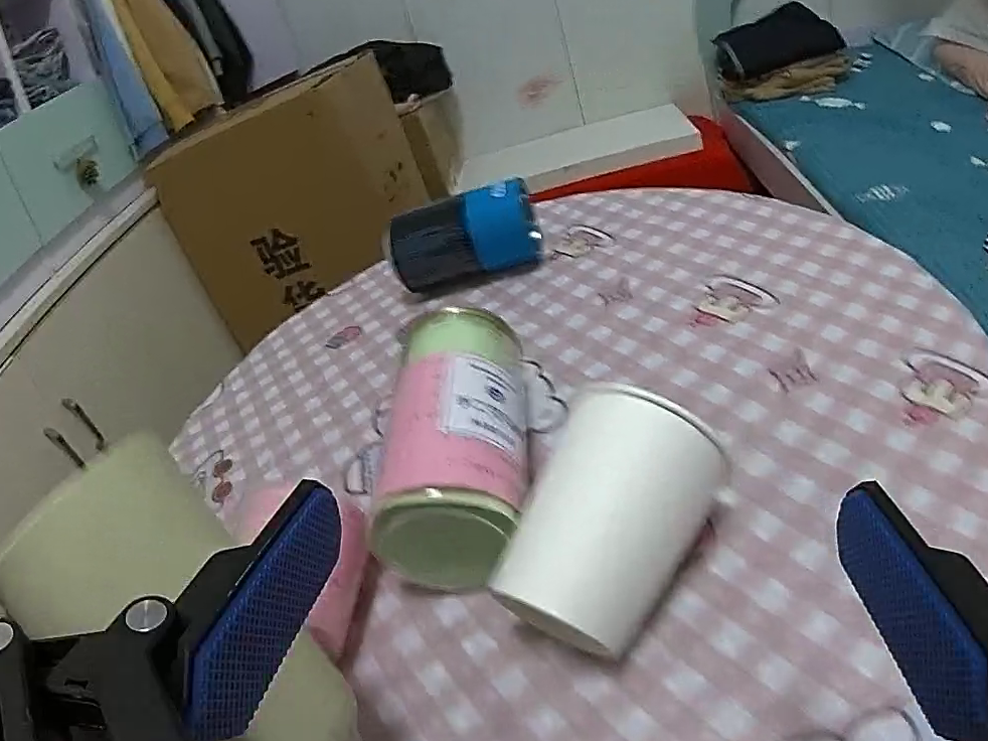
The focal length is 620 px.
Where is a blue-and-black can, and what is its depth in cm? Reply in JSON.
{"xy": [465, 236], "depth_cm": 44.7}
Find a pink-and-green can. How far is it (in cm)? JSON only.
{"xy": [455, 455], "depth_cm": 23.9}
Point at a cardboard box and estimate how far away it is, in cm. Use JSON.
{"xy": [284, 203], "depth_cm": 103.9}
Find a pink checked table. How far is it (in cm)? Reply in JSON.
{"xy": [787, 364], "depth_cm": 32.0}
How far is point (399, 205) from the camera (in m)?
1.179
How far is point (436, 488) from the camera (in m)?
0.226
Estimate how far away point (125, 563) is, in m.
0.116
